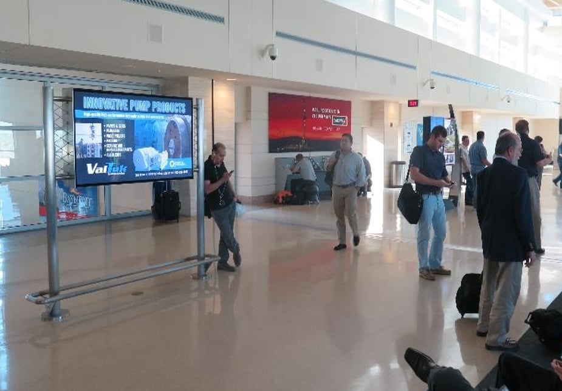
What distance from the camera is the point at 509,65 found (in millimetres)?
28922

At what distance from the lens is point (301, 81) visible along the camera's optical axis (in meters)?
12.8

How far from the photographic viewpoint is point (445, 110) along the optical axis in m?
23.6

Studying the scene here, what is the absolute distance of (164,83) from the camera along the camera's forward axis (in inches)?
468

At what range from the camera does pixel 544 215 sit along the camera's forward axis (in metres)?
12.1

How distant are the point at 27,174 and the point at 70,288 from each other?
6.06 meters

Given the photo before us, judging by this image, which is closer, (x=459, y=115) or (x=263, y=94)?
(x=263, y=94)

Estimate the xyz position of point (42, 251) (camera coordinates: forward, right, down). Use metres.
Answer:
(8.24, -3.55, 0.83)

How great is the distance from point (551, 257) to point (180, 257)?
511 centimetres

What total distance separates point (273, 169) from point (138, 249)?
6.90m

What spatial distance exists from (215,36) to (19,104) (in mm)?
3782

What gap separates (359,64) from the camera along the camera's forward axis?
14.7m

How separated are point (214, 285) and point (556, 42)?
111 ft

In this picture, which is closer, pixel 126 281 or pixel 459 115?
pixel 126 281

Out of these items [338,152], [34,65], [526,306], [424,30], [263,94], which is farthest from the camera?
[424,30]

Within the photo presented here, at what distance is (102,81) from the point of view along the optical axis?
10820mm

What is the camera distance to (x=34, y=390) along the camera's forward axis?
362 cm

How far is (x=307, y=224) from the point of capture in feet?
34.9

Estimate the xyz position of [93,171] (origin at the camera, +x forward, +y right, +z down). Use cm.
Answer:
(530, -180, -23)

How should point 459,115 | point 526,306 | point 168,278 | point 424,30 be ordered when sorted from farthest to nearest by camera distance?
point 459,115 > point 424,30 > point 168,278 > point 526,306

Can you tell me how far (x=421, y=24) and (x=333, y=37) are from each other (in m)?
7.09

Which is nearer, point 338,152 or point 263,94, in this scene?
point 338,152

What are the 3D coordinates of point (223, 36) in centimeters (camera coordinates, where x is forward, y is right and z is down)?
(1059, -110, -305)
